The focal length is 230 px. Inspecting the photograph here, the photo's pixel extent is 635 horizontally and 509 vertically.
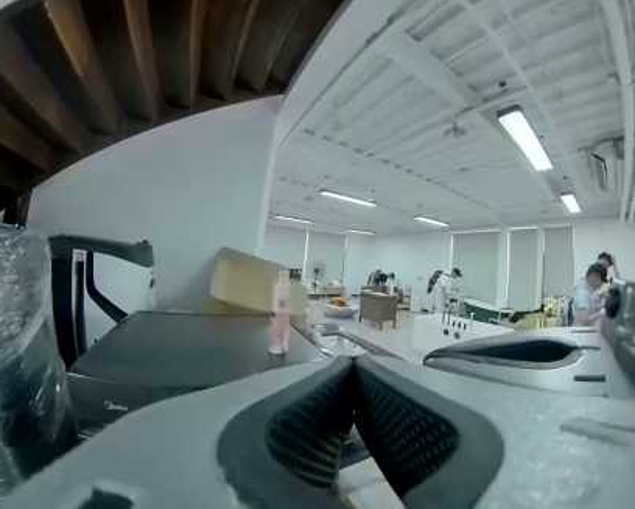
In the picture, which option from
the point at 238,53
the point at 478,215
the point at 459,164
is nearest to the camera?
the point at 238,53

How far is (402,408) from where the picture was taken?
72mm

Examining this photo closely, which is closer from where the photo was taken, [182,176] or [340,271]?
[182,176]

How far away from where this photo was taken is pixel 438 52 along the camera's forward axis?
1184mm

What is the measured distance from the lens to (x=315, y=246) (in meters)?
6.00

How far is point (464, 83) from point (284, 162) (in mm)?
2775

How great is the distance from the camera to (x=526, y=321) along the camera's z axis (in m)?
3.26

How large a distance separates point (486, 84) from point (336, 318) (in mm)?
5272

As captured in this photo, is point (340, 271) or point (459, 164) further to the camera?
point (340, 271)

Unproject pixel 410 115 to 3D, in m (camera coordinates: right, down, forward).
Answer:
(0.901, -1.402, 2.015)

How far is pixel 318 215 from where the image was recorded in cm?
543.5

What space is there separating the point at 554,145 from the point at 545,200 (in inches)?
81.47

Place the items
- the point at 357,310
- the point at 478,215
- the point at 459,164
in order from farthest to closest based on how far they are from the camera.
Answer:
the point at 357,310, the point at 478,215, the point at 459,164

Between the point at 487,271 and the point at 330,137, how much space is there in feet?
15.74

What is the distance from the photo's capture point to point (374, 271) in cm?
614.1

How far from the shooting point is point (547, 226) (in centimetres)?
383.8

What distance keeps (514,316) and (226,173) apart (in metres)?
5.24

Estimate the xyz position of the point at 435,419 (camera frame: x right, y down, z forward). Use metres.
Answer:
(0.034, 0.052, 0.058)

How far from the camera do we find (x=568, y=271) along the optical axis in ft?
11.19

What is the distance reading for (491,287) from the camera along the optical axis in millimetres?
4657

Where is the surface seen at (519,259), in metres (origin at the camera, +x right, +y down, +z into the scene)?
(4.679, 0.166, 4.314)

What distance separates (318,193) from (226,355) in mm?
4094

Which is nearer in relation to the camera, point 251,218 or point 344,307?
point 251,218
